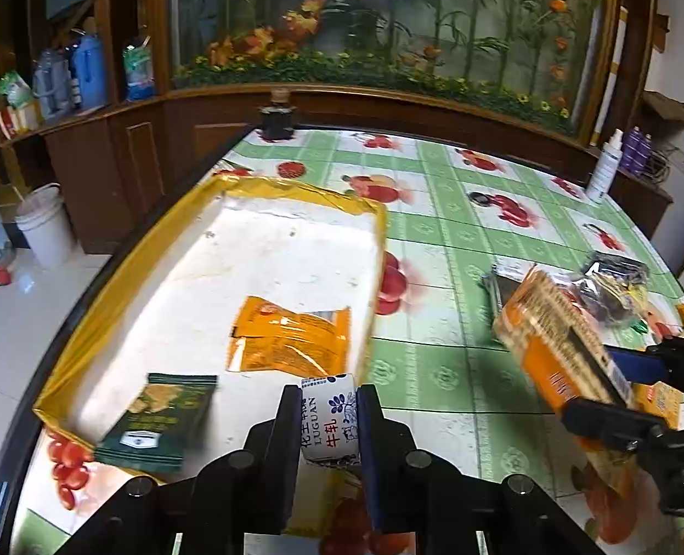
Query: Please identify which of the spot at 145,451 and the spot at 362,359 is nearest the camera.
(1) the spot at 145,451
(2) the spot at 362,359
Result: (1)
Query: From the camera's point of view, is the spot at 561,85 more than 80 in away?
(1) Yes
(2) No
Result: (2)
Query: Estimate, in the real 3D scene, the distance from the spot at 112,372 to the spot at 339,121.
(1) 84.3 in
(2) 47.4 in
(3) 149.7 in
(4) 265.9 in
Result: (2)
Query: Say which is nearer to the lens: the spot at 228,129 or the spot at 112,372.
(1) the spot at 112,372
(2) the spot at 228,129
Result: (1)
